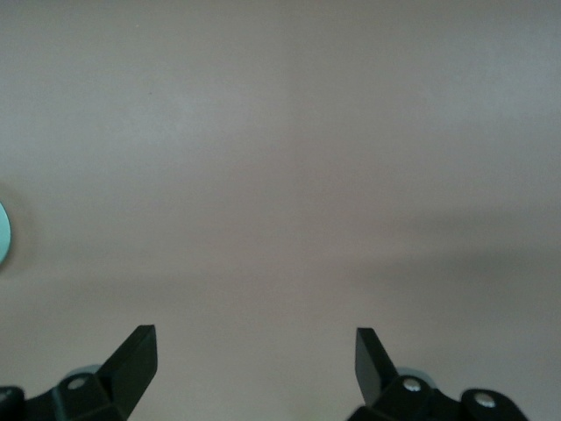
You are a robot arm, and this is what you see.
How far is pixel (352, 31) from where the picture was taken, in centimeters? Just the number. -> 49.0
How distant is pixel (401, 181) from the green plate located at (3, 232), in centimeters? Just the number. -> 67.7
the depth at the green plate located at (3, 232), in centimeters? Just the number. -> 58.5
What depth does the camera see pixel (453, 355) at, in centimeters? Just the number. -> 56.1
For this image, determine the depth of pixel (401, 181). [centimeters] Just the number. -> 52.0
